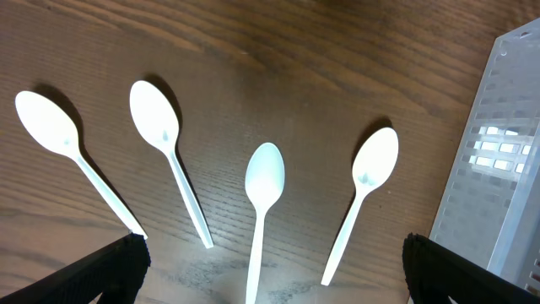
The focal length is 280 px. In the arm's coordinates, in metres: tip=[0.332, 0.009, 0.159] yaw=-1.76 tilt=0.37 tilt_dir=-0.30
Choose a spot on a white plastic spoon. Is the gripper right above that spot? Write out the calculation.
White plastic spoon: pixel (265, 172)
Spot straight below the gripper: (263, 173)
Gap right in the image ≈ 0.002 m
Gap up in the image ≈ 0.000 m
Image right, in the arm's axes = (cos(yaw), sin(yaw)) = (cos(-1.76), sin(-1.76)) = (-0.188, -0.982)
Image up, in the arm's axes = (-sin(yaw), cos(yaw)) = (0.982, -0.188)
Move = gap right · image right + gap up · image up = 0.002 · (-0.188, -0.982) + 0.000 · (0.982, -0.188) = (0.000, -0.002) m
Target = tip + move = (0.332, 0.009) + (0.000, -0.002) = (0.332, 0.007) m
Length of the move = √(0.000² + (-0.002)²) = 0.002 m
Lined up (within 0.02 m)? 0.002 < 0.02, so yes
